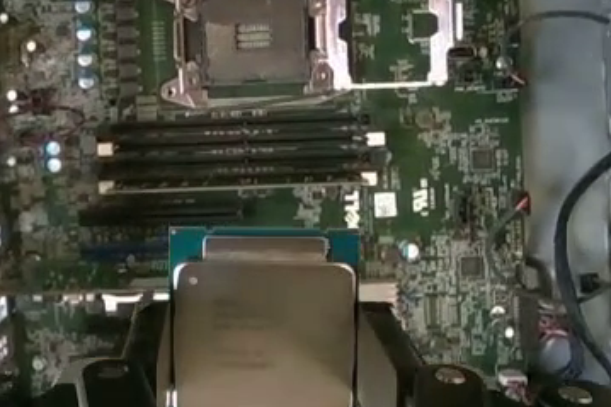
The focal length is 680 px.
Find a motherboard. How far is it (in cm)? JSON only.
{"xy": [247, 45], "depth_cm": 36.8}
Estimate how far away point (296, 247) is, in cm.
16.5
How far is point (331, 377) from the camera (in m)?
0.158
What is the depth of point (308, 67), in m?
0.364
